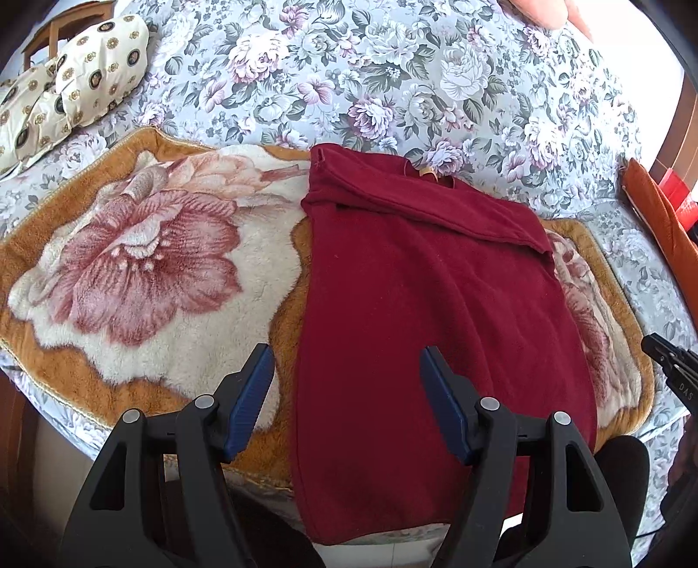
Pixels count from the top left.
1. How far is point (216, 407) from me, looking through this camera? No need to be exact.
Approx. 7 cm
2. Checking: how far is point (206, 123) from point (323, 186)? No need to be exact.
Approx. 32 cm
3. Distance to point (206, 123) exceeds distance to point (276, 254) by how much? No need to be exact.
Approx. 14 cm
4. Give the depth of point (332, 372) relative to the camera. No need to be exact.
Approx. 19 cm
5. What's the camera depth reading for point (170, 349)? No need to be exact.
Approx. 18 cm
